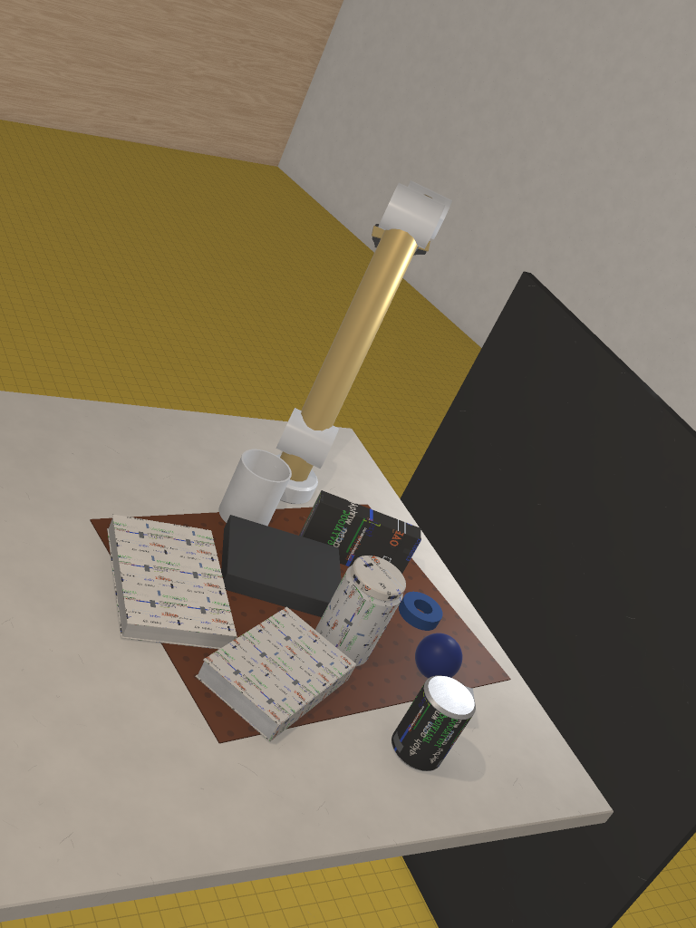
Input: How far off is the book located at (x=169, y=584) from whoever took this picture in centimeters? Format: JSON
Output: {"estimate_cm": 148}
Input: please estimate depth for the jar located at (x=362, y=607)
Report lengths in centimeters. Format: JSON
Output: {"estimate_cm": 148}
Input: Looking at this photo, would you say the box located at (x=279, y=566) is nearer to the camera than pixel (x=435, y=458)? Format: JSON
Output: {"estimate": true}
Input: What distance is pixel (x=309, y=140) from the camera at in centimeters? Format: JSON
Output: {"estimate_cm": 552}
Input: So how far away from us is the ball located at (x=439, y=655) in this picture in centimeters? Format: JSON
Output: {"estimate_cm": 155}
Input: Now find how far the jar located at (x=362, y=607) is from the book located at (x=169, y=584). Report lengths in centimeters. Format: JSON
Output: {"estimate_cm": 27}
Input: Which one's further back, pixel (x=391, y=672) or pixel (x=623, y=140)? Format: JSON
Output: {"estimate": "pixel (x=623, y=140)"}
Input: If you measured straight from the box located at (x=279, y=566) to the ball located at (x=439, y=655) with a ruler, what would you get in centimeters? Format: JSON
Output: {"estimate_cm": 27}
